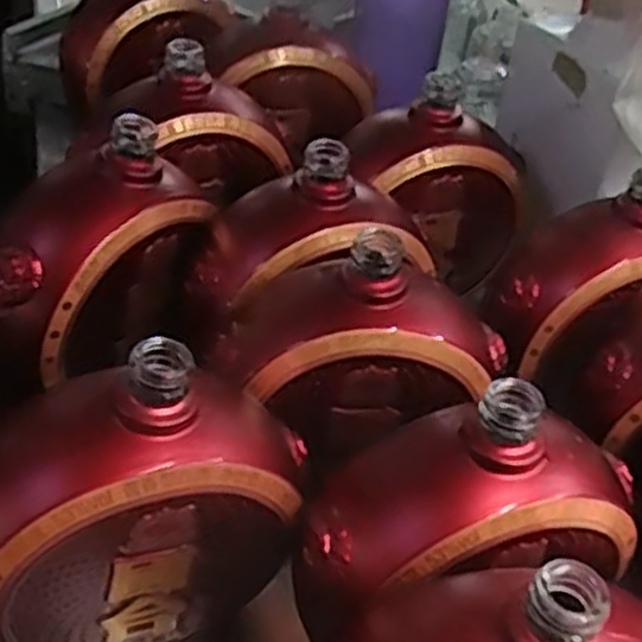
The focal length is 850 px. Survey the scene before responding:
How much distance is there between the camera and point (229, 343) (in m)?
0.38

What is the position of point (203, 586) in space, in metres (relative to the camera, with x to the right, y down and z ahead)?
(-0.048, 0.108, 0.341)

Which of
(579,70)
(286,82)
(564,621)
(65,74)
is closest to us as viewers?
(564,621)

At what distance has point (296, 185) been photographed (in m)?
0.43

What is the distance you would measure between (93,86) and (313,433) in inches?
15.01

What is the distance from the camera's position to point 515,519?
0.966ft

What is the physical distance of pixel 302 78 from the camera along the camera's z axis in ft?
1.96

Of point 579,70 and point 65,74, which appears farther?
point 65,74

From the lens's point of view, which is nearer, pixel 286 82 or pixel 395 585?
pixel 395 585

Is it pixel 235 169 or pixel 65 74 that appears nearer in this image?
pixel 235 169

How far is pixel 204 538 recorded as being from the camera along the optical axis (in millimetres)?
318

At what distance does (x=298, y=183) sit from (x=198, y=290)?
0.07m

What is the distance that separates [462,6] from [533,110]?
0.29 metres

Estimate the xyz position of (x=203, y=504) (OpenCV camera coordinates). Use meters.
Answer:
(-0.042, 0.066, 0.305)

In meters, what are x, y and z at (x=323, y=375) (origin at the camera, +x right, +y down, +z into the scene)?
(0.001, 0.024, 0.372)

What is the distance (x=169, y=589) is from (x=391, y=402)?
12.7 cm

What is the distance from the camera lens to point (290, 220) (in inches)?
16.95

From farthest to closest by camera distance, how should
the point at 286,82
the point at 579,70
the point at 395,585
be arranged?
the point at 286,82 > the point at 579,70 > the point at 395,585

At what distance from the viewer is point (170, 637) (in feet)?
1.17

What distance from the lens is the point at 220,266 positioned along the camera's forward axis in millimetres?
431

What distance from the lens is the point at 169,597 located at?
33.6 centimetres

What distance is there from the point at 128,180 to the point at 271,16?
0.23m

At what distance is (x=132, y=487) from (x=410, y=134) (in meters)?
0.30
